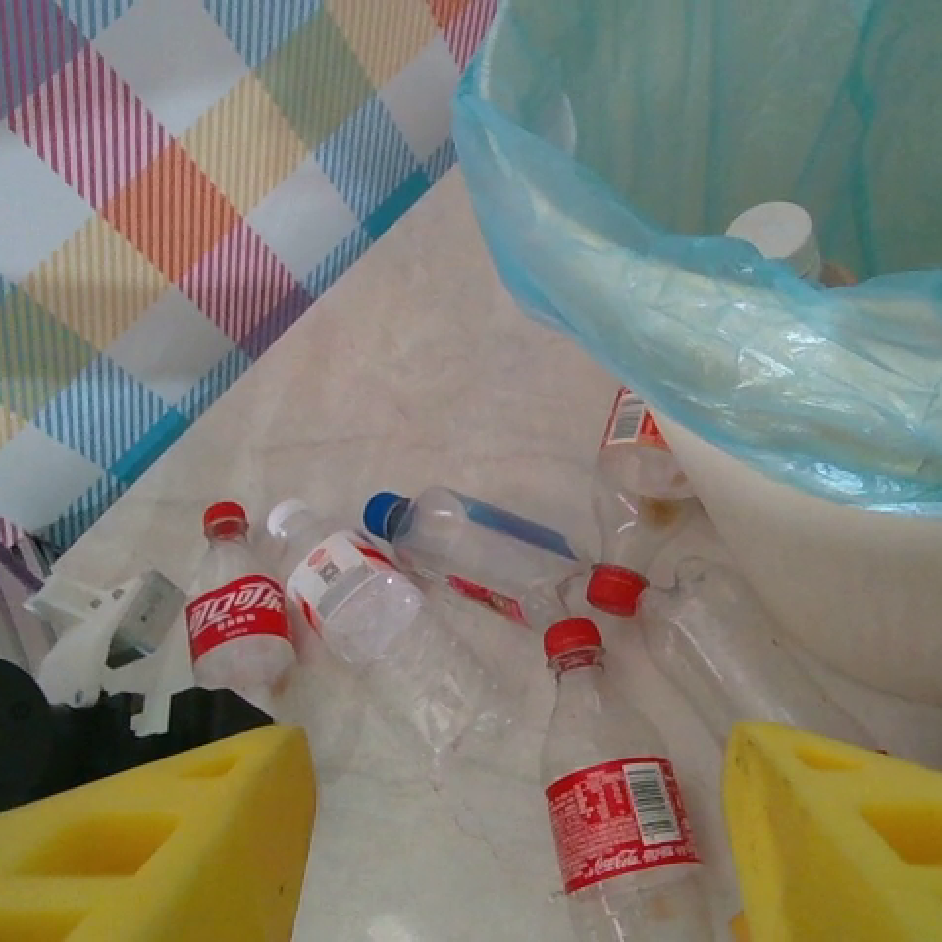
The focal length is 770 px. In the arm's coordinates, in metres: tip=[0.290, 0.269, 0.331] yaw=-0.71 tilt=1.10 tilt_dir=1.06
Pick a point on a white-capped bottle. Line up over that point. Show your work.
White-capped bottle: pixel (778, 232)
Spot straight below the gripper: (772, 934)
Gap right in the picture ≈ 0.059 m
Gap up in the picture ≈ 0.191 m
Picture right, in the arm's axes = (cos(yaw), sin(yaw)) = (cos(-0.71), sin(-0.71)) = (0.758, -0.652)
Picture up, in the arm's axes = (-sin(yaw), cos(yaw)) = (0.652, 0.758)
Move = gap right * picture right + gap up * picture up = 0.059 * (0.758, -0.652) + 0.191 * (0.652, 0.758) = (0.169, 0.106) m
Target = tip + move = (0.290, 0.269) + (0.169, 0.106) = (0.459, 0.375) m
Length of the move = sqrt(0.169^2 + 0.106^2) = 0.199 m
Lined up already (within 0.02 m)? 0.199 >= 0.02, so no
